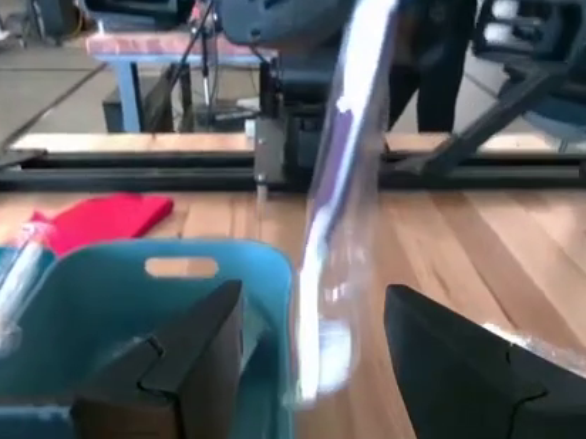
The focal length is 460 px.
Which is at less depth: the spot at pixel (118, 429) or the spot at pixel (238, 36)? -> The spot at pixel (118, 429).
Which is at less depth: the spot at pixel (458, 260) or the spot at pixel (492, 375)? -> The spot at pixel (492, 375).
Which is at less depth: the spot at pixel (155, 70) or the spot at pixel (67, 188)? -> The spot at pixel (67, 188).
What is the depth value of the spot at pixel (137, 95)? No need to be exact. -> 59 inches.
